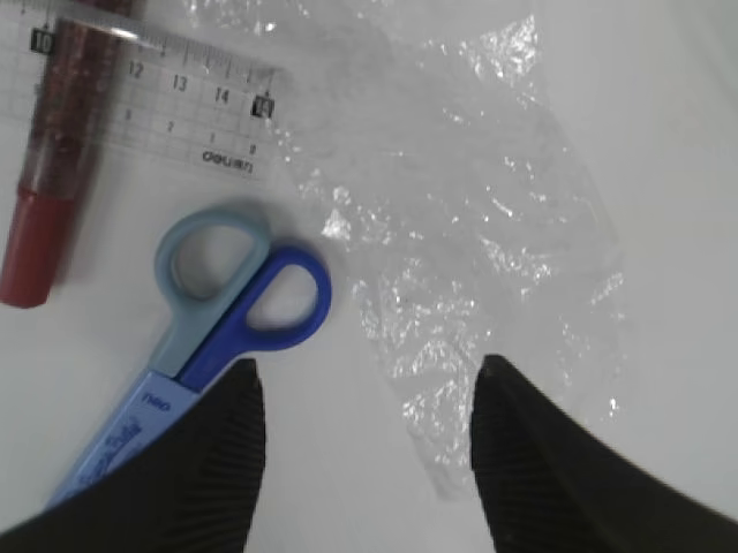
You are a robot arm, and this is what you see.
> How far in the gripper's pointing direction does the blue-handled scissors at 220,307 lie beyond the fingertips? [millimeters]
Roughly 47 millimeters.
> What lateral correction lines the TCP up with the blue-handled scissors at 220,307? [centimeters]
Left by 4.2 centimeters.
